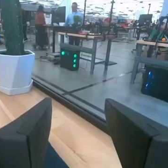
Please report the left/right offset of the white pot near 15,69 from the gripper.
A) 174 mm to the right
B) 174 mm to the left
B
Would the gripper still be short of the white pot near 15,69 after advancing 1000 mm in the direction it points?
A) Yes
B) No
B
